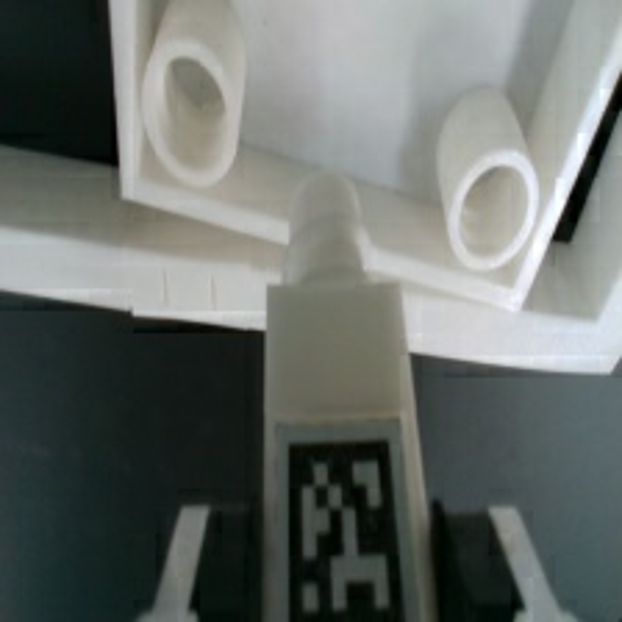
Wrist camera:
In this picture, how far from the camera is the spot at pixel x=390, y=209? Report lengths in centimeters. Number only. 18.8
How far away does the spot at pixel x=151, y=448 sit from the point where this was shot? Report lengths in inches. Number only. 11.0
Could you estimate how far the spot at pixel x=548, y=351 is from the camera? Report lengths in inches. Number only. 7.9
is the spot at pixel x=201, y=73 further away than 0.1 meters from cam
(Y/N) Y
